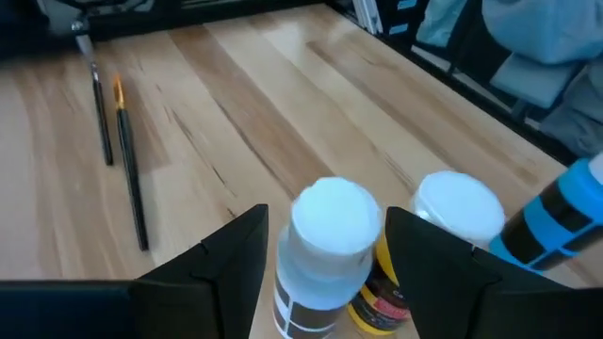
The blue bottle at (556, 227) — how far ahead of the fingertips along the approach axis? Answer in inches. 1.6in
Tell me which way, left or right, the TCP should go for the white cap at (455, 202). Right
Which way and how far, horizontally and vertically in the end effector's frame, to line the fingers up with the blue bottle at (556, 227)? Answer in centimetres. 12.0cm to the right and 2.5cm down
